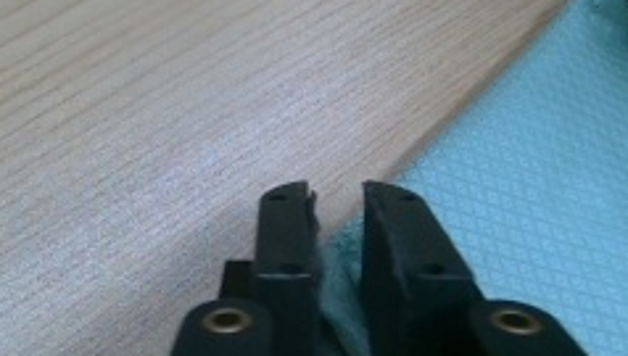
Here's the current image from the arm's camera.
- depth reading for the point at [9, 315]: 9.9 cm.
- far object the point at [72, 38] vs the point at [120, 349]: The point at [72, 38].
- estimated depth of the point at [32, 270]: 10.3 cm.
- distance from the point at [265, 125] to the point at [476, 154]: 4.4 cm.
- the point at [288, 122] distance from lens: 12.6 cm.
